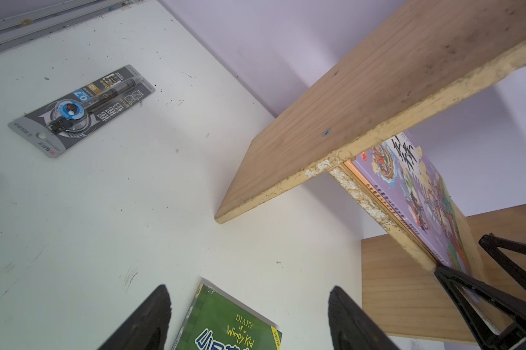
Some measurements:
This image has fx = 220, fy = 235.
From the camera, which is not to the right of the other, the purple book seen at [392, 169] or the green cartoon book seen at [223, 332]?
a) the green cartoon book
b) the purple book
a
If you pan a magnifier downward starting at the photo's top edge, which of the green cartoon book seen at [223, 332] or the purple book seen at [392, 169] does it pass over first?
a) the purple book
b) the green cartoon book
a
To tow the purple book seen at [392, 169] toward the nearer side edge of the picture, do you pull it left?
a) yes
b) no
b
